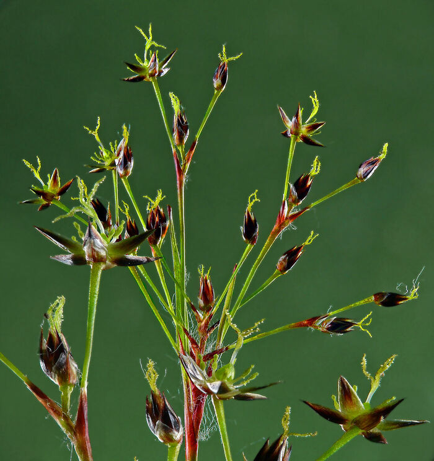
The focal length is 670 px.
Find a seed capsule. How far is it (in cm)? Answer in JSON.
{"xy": [57, 359], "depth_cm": 4.5}
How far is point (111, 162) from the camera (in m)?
0.055
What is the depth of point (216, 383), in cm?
4.6
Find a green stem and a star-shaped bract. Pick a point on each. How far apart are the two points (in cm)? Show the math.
Green stem: pixel (181, 250), depth ≈ 5.3 cm
Star-shaped bract: pixel (361, 413), depth ≈ 4.8 cm
Gap in the image plane ≈ 1.7 cm
Depth gap = 5.3 - 4.8 = 0.5 cm
Straight-line distance = √(gap in the image plane² + depth gap²) = √(1.7² + 0.5²) = 1.8 cm
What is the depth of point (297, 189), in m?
0.052
